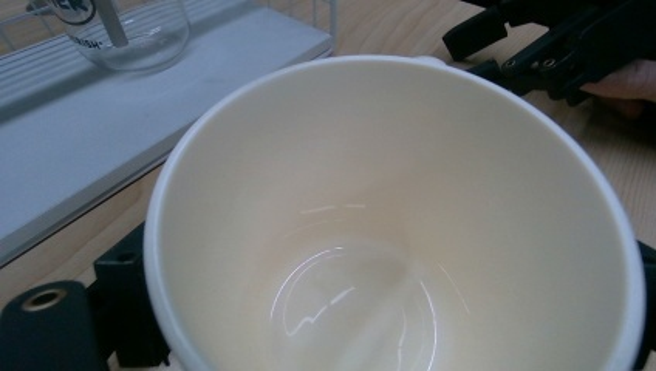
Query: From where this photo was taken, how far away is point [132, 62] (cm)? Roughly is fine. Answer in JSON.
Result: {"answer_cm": 21}
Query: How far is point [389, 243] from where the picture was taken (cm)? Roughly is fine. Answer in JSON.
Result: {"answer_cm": 14}
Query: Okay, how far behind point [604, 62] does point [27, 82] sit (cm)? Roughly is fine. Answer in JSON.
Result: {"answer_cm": 5}
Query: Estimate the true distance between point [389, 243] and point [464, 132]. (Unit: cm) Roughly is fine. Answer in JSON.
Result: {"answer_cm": 6}
